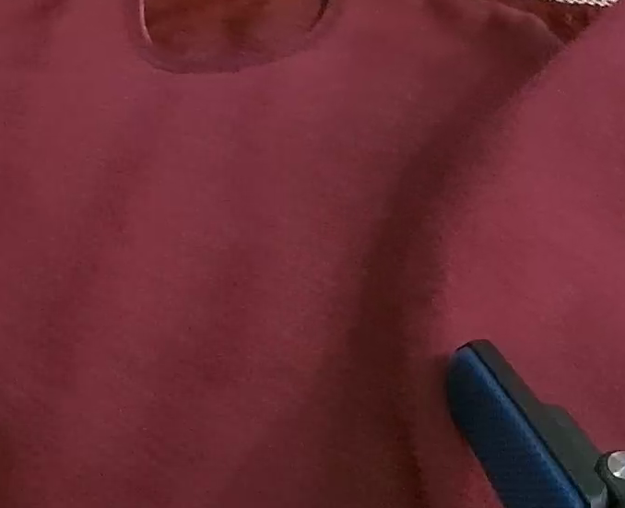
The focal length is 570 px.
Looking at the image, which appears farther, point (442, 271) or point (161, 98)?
point (161, 98)

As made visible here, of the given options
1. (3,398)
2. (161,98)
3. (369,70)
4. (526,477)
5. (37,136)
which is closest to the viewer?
(526,477)

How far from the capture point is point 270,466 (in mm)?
115

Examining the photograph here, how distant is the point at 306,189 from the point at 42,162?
0.08m

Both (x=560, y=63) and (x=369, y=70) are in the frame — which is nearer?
(x=560, y=63)

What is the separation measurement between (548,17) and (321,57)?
160mm

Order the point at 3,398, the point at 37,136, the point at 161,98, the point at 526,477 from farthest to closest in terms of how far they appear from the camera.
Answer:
the point at 161,98, the point at 37,136, the point at 3,398, the point at 526,477

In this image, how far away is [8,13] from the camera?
0.21m

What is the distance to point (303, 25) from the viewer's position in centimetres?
22.8

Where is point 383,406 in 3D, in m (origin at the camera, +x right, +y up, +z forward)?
(0.017, -0.035, 0.125)

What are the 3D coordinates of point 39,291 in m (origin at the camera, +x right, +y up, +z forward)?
(-0.068, -0.011, 0.132)

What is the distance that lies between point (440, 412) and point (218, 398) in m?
0.05

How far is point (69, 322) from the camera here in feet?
0.42

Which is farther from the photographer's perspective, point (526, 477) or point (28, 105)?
point (28, 105)

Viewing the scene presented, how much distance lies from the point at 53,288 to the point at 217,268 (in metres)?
0.04

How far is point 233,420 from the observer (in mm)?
121

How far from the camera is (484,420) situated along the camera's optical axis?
101 millimetres

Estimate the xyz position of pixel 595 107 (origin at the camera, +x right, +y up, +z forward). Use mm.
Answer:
(89, 41, 155)

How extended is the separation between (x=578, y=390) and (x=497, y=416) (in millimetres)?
43

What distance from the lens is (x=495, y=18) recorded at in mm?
249

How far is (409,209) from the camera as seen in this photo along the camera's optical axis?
15.8 cm

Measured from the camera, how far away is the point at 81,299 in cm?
13.3

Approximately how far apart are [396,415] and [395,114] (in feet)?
0.36
